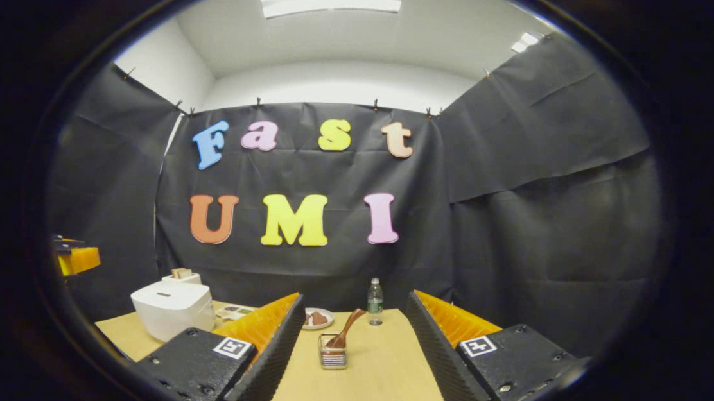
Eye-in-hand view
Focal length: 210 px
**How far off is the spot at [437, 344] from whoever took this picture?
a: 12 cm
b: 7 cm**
b

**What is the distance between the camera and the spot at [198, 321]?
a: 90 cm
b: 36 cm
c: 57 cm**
b

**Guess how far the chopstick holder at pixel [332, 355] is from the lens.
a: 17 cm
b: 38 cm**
b

